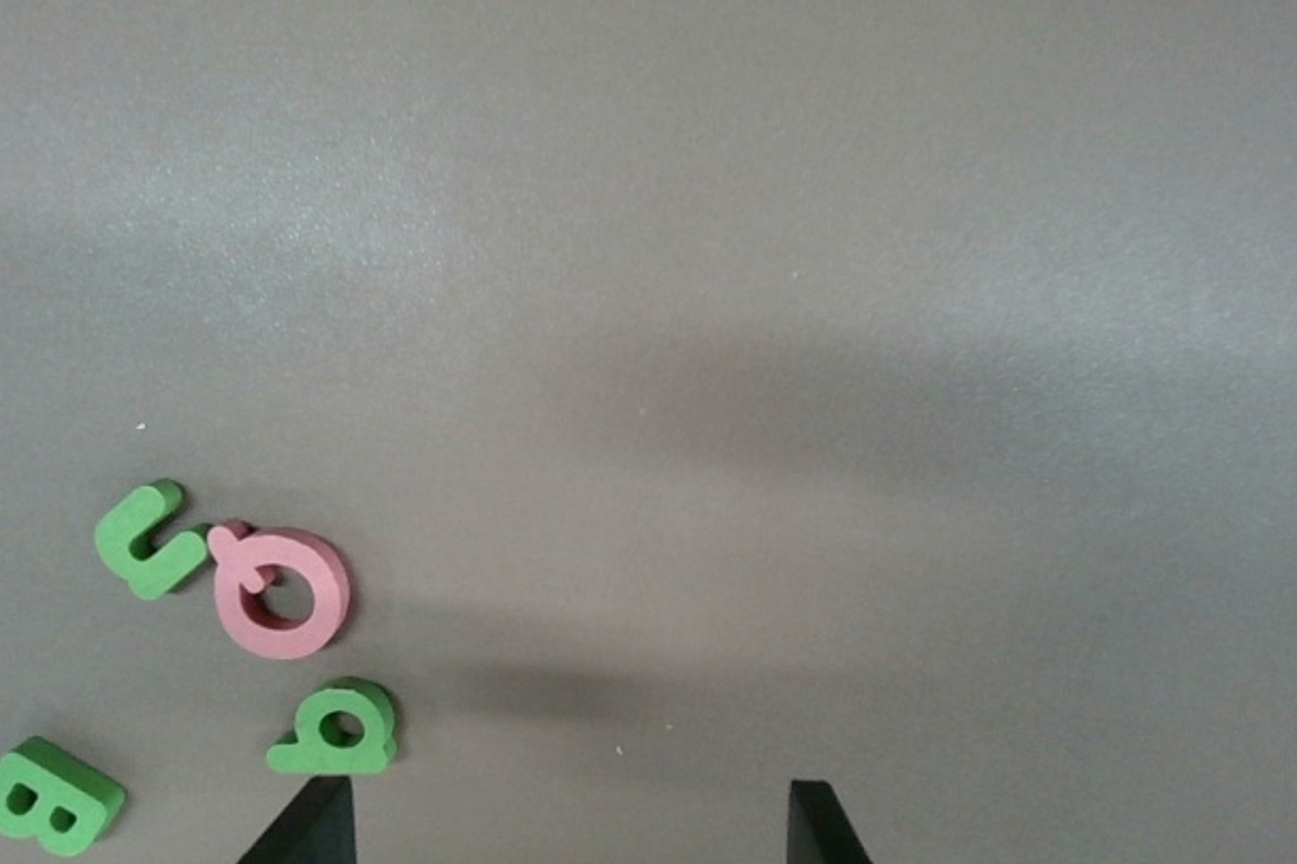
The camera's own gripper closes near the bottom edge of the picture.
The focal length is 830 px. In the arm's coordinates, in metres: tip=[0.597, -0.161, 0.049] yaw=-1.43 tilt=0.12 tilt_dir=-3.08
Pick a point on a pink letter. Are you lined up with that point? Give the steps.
Pink letter: at (278, 589)
Where the gripper would land: (583, 713)
Error right in the image ≈ -0.078 m
Error up in the image ≈ 0.035 m
Image right, in the arm's axes = (cos(yaw), sin(yaw)) = (cos(-1.43), sin(-1.43)) = (0.140, -0.990)
Image up, in the arm's axes = (-sin(yaw), cos(yaw)) = (0.990, 0.140)
Move = error right × image right + error up × image up = -0.078 × (0.140, -0.990) + 0.035 × (0.990, 0.140) = (0.024, 0.082) m
Goal = tip + move = (0.597, -0.161) + (0.024, 0.082) = (0.621, -0.079) m
Length of the move = √(0.024² + 0.082²) = 0.085 m
Lined up (within 0.02 m)? 0.085 ≥ 0.02, so no
